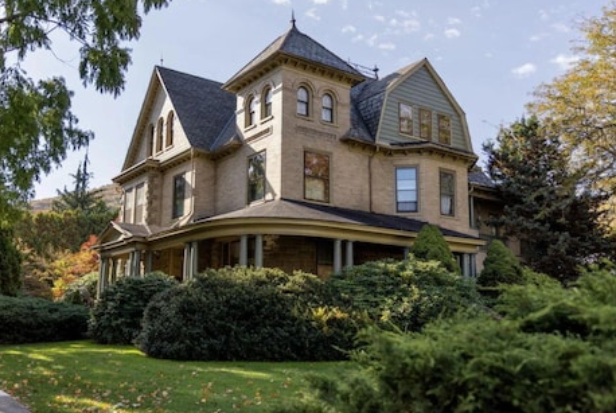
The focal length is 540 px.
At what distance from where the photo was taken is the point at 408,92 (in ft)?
75.5

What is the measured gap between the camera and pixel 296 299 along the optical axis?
13116mm

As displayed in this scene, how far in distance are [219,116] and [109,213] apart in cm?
2262

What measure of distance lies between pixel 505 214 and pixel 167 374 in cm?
2210

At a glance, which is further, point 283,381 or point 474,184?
point 474,184

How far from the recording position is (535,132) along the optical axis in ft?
92.4

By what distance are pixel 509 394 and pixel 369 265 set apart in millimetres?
13249

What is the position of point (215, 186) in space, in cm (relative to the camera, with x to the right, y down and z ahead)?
(-381, -83, 2213)

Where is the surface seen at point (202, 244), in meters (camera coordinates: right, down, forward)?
(-4.36, 1.55, 22.04)

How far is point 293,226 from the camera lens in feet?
55.8

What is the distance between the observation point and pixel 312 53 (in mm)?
20379

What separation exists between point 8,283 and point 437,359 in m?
21.0

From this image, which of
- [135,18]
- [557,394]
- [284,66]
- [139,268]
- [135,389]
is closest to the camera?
[557,394]

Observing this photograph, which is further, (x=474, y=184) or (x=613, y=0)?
(x=474, y=184)

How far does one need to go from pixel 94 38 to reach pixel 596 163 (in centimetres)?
2157

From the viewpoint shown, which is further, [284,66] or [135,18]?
[284,66]

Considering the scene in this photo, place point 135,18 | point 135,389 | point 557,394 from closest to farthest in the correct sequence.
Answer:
1. point 557,394
2. point 135,389
3. point 135,18

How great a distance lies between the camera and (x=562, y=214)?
85.0ft

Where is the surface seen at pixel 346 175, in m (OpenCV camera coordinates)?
(1.45, -1.18, 20.75)

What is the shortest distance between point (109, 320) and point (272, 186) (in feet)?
23.5

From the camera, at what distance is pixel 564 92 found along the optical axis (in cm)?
2343

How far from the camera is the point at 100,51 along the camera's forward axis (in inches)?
386

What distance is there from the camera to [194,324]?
12077mm
